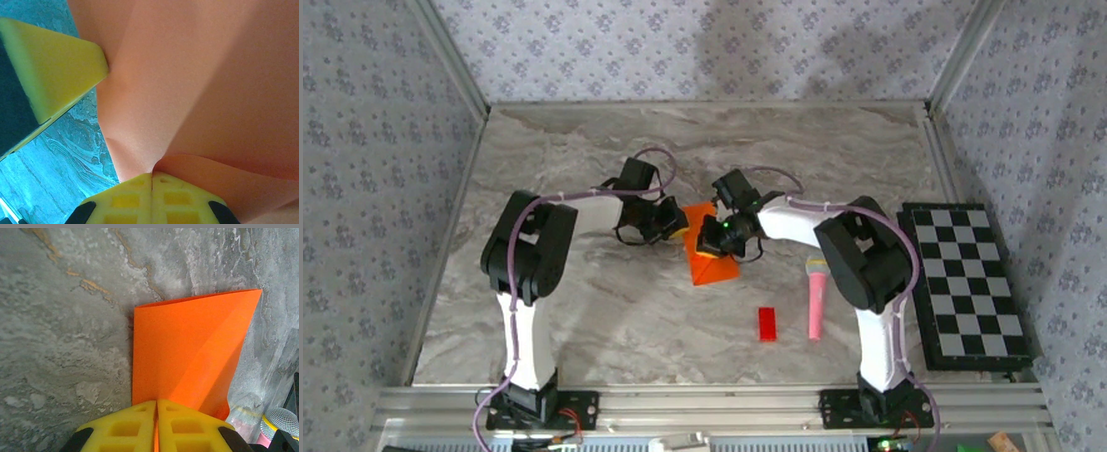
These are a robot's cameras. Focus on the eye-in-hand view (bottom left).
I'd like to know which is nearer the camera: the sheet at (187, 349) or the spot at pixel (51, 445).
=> The spot at pixel (51, 445)
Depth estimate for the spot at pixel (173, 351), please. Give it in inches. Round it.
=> 3 inches
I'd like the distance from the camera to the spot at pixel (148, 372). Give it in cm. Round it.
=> 8 centimeters
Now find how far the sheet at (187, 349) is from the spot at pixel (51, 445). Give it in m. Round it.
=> 0.07 meters
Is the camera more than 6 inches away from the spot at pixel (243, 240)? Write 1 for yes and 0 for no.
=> 0
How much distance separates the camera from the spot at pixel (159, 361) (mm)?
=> 83 millimeters
